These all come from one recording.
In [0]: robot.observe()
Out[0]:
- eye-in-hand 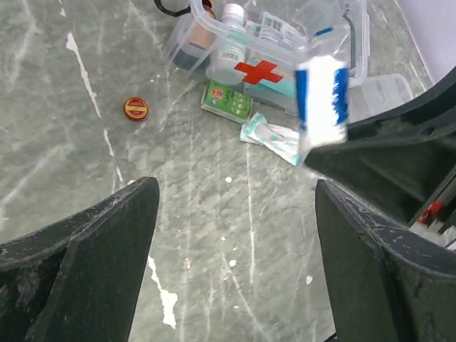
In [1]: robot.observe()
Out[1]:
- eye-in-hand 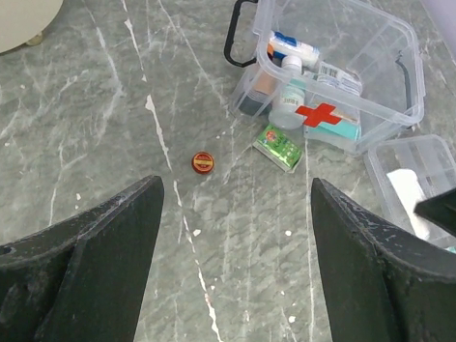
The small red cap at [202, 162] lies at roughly 447 millimeters from the camera.
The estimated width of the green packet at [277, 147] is 35 millimeters.
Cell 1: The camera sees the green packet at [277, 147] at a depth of 476 millimeters.
